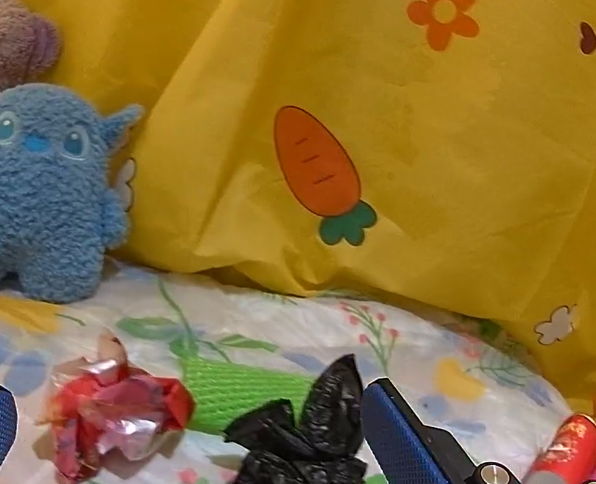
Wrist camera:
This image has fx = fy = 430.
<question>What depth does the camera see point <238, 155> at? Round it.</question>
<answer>Around 16 inches.</answer>
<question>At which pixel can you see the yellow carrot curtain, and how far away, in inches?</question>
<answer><405, 103>, 17 inches</answer>
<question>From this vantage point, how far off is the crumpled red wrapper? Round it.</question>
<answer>Around 8 inches.</answer>
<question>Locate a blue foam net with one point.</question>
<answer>Not found.</answer>
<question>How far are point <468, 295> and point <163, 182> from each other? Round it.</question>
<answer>Around 14 inches.</answer>
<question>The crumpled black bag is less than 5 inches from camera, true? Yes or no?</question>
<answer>No.</answer>
